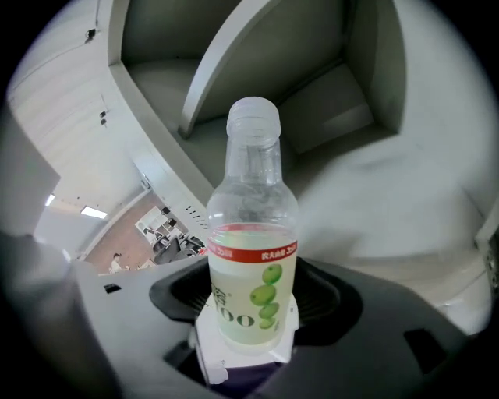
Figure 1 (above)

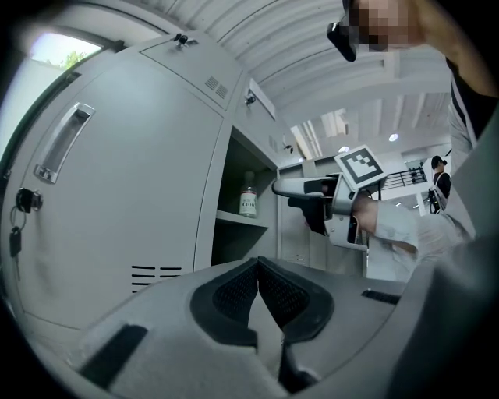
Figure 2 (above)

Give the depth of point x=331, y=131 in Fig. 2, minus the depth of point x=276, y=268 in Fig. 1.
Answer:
3195 millimetres
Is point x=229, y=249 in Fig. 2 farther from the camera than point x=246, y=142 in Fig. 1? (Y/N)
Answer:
Y
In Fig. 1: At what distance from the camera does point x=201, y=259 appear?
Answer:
about 73 millimetres
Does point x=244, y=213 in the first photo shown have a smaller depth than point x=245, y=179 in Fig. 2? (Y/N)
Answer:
Y
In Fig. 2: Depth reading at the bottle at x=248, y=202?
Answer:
about 411 millimetres
